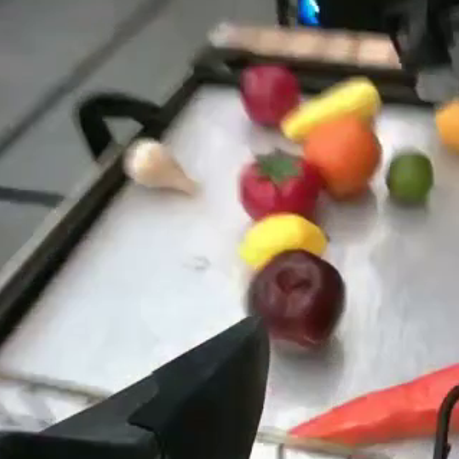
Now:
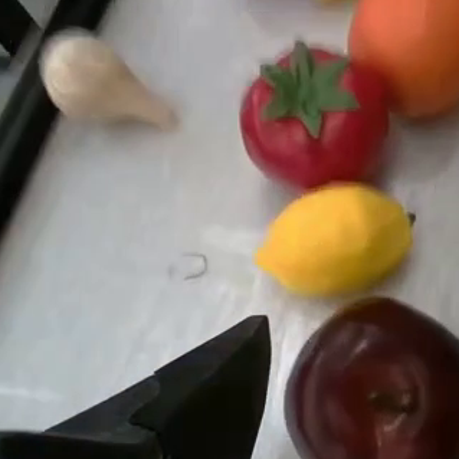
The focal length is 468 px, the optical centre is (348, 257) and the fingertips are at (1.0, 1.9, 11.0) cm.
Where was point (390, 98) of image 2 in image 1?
[323, 183]
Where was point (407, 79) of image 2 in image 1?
[332, 173]
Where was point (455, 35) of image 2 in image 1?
[358, 153]
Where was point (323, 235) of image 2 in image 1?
[275, 234]
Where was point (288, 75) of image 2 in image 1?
[268, 160]
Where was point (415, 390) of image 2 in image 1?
[311, 278]
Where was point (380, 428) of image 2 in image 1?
[291, 294]
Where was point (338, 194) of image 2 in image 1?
[287, 216]
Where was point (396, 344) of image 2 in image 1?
[304, 260]
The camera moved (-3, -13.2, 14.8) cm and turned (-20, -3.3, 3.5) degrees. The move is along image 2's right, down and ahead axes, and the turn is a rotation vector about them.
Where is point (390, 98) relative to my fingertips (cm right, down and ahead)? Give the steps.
Match in image 1: (323, 183)
Lens distortion: small
With the camera's turn undone = (323, 183) rotated by (20, 3.3, -3.5) degrees = (338, -1)
Parallax in y = -1 - 98 = -99 px
Pixels from centre = -1 - 257 = -258 px
Depth = (focal length * move down - pixels from centre * move ahead) / parallax = (468 * (-13.2) - (-258) * 14.8) / (-99) = (-6177.6 - (-3818.4)) / (-99) = -2359.2 / (-99) = 23.8 cm
Right of the camera = (x - centre x) * depth / focal length = (390 - 348) * 23.8 / 468 = 2.1 cm
Down from the camera = (y - centre y) * depth / focal length = (98 - 257) * 23.8 / 468 = -8.1 cm
Offset = (right, down, depth) - fingertips = (2.1, -8.1, 23.8) - (1.0, 1.9, 11.0) = (1.1, -10.0, 12.8) cm
If I closed now, would that point be between the fingertips? no
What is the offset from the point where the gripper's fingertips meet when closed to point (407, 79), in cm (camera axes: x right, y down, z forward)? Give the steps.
Match in image 1: (332, 173)
Lens distortion: small
With the camera's turn undone = (332, 173) rotated by (20, 3.3, -3.5) degrees = (348, -14)
Parallax in y = -14 - 79 = -93 px
Pixels from centre = -14 - 257 = -271 px
Depth = (focal length * move down - pixels from centre * move ahead) / parallax = (468 * (-13.2) - (-271) * 14.8) / (-93) = (-6177.6 - (-4010.8)) / (-93) = -2166.8 / (-93) = 23.3 cm
Right of the camera = (x - centre x) * depth / focal length = (407 - 348) * 23.3 / 468 = 2.9 cm
Down from the camera = (y - centre y) * depth / focal length = (79 - 257) * 23.3 / 468 = -8.9 cm
Offset = (right, down, depth) - fingertips = (2.9, -8.9, 23.3) - (1.0, 1.9, 11.0) = (1.9, -10.8, 12.3) cm
If I closed now, would that point be between the fingertips? no
